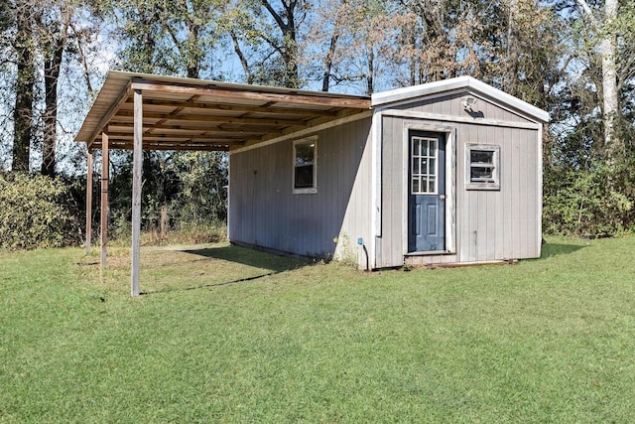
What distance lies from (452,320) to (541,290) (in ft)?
5.71

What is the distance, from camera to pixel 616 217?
11828 mm

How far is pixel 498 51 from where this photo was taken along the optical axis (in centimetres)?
1523

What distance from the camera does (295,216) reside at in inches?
349

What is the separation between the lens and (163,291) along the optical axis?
5.65 meters

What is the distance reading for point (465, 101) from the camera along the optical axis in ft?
24.5

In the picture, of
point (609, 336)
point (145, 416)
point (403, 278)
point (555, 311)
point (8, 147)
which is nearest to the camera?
point (145, 416)

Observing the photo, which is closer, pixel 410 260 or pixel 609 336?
pixel 609 336

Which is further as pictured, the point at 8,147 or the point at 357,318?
the point at 8,147

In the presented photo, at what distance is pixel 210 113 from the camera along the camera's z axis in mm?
7426

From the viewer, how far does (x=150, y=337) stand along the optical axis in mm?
3953

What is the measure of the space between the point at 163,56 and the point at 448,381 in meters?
12.5

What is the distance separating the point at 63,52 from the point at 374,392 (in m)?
12.7

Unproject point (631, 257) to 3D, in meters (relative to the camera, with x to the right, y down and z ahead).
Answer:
(4.74, 0.69, 7.97)

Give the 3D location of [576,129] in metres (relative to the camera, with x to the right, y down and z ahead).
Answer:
(7.11, -2.26, 14.48)

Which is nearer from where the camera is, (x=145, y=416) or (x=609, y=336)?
(x=145, y=416)

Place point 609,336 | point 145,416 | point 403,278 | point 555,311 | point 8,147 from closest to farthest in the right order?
point 145,416
point 609,336
point 555,311
point 403,278
point 8,147

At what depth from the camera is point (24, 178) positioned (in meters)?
10.7

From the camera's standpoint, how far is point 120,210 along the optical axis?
1284 centimetres

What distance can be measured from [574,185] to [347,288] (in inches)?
338

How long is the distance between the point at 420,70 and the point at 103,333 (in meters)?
13.3

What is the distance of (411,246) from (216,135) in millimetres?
4598

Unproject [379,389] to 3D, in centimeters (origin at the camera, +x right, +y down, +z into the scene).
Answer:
(35, 100, 298)
